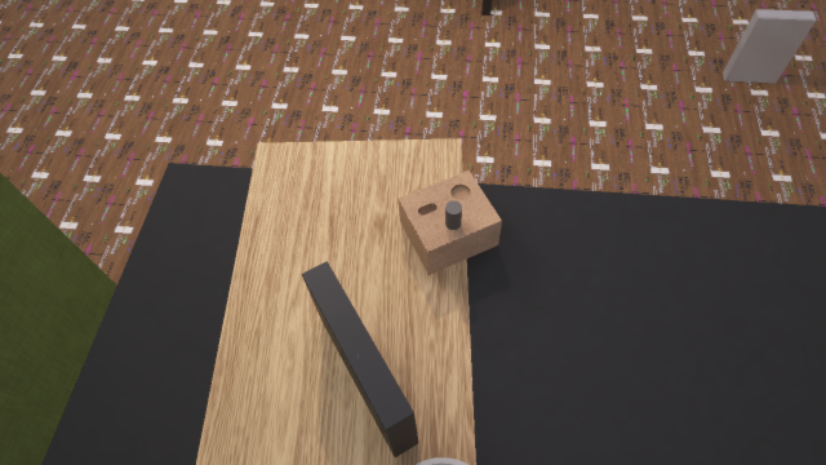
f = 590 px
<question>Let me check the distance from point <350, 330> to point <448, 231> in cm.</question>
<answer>15</answer>
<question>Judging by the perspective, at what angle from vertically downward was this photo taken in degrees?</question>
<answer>32</answer>
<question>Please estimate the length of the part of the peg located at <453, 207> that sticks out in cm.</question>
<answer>3</answer>
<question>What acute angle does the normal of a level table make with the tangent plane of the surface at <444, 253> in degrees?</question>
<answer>0</answer>
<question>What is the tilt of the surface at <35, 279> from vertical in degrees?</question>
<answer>0</answer>
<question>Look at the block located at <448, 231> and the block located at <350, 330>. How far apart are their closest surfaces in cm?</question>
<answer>9</answer>
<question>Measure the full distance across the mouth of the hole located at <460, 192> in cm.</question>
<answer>2</answer>
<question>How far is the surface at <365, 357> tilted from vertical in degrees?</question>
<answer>90</answer>
